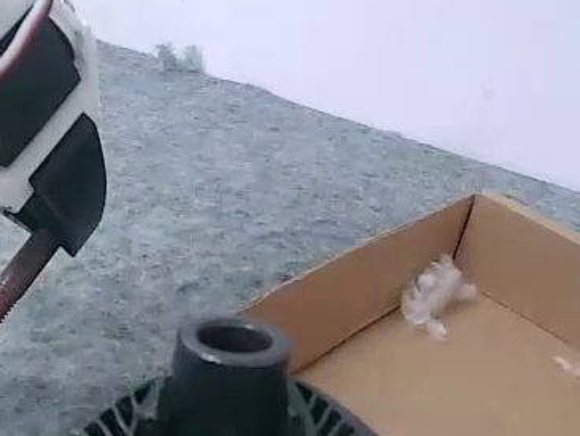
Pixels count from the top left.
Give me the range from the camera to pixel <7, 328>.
23.7cm
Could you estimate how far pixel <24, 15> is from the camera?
15.7cm
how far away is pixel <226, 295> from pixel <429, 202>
15.2cm
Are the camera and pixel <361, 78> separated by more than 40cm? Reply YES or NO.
YES
